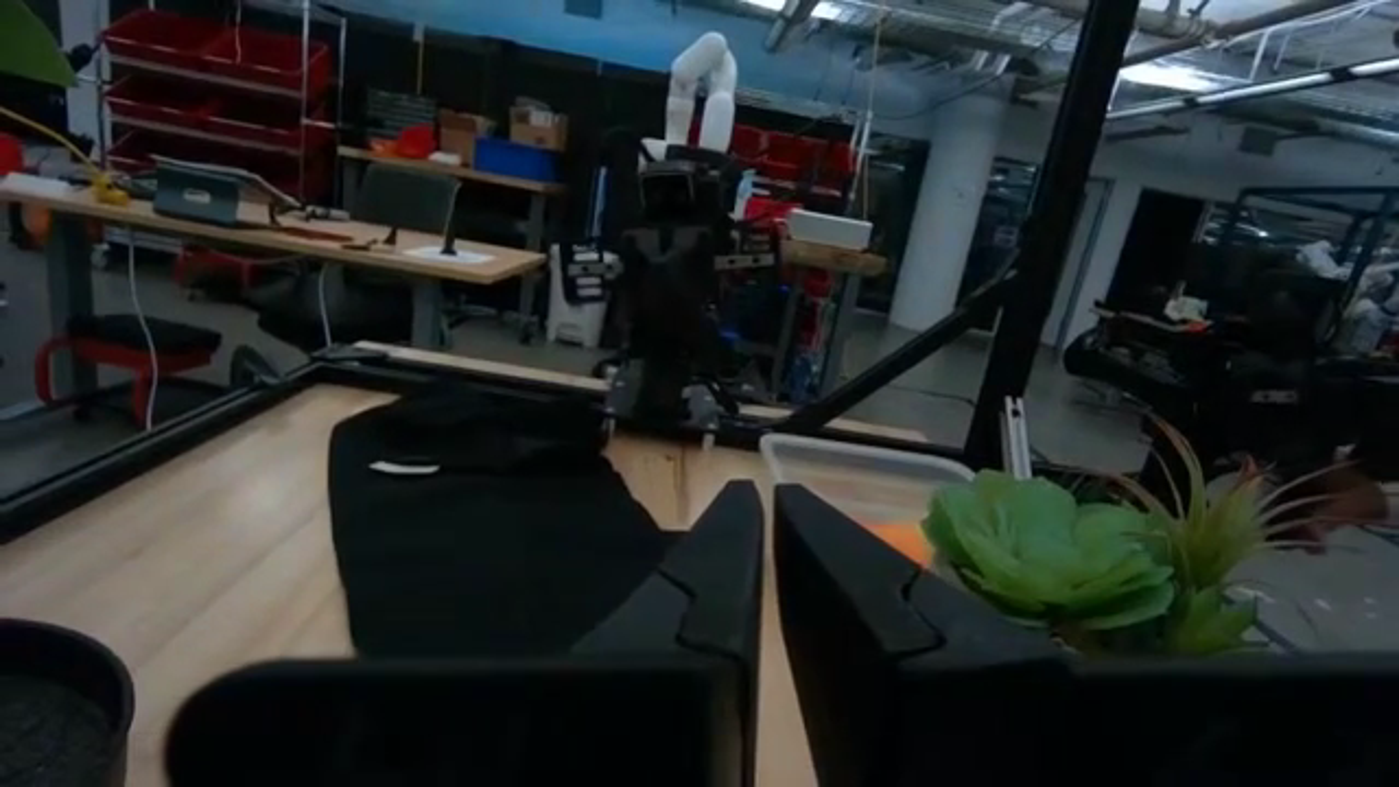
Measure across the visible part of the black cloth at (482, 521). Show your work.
True size ≈ 22.2 cm
Edge pixels: (332, 526), (647, 517)
Size in pixels = sqrt((647 - 332)^2 + (526 - 517)^2) = 315 px
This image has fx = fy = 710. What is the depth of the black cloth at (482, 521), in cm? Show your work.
Distance from the camera = focal length * true size / size in pixels = 710 * 22.2 / 315 = 50.0 cm
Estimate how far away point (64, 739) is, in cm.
19.8
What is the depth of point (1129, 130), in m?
4.481
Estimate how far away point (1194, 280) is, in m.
4.479
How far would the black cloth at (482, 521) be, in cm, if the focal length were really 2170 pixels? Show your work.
Distance from the camera = focal length * true size / size in pixels = 2170 * 22.2 / 315 = 152.9 cm
